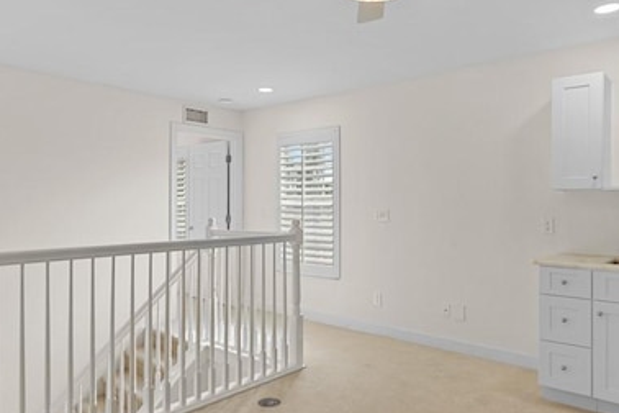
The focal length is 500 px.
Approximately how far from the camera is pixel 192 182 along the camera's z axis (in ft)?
21.6

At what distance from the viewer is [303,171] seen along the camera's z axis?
558cm

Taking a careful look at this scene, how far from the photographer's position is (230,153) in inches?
243

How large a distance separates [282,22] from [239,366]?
7.45ft

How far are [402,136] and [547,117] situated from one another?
1.31 meters

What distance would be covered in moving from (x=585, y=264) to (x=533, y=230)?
2.58 ft

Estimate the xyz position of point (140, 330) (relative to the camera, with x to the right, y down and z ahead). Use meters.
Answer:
(-1.68, 1.23, 5.04)

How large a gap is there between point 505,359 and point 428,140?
76.8 inches

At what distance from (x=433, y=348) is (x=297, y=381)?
4.68ft

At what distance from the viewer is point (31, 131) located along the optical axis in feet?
14.4

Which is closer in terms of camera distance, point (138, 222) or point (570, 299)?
point (570, 299)

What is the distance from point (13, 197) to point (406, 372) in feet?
11.5

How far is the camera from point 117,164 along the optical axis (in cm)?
497

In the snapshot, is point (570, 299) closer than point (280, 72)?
Yes

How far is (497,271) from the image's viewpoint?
4088 millimetres

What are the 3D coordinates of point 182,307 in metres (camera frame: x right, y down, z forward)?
(-0.76, 0.60, 3.03)

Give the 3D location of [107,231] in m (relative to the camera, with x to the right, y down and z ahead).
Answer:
(-1.95, 0.24, 4.90)

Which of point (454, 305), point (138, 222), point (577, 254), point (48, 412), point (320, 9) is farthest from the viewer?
point (138, 222)

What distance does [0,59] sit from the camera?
158 inches

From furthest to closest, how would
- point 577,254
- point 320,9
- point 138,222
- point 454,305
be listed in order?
point 138,222 > point 454,305 > point 577,254 > point 320,9

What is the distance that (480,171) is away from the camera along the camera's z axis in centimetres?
419

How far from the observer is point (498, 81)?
406 cm

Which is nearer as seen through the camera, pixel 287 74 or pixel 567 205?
pixel 567 205
